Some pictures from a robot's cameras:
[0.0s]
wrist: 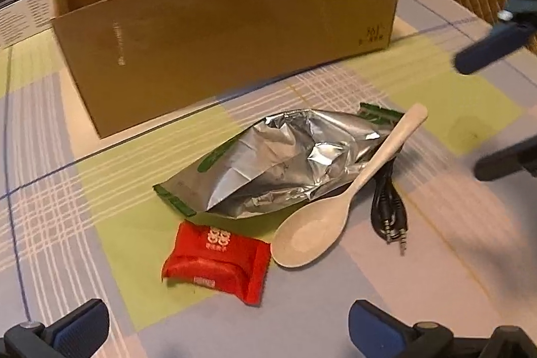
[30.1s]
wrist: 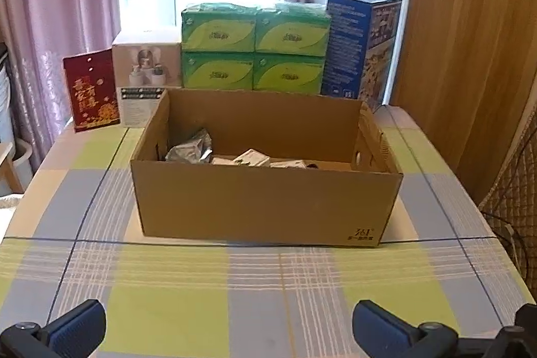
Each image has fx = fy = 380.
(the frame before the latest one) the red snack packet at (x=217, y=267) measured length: 6.1 cm
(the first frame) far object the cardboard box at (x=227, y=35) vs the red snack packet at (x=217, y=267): the cardboard box
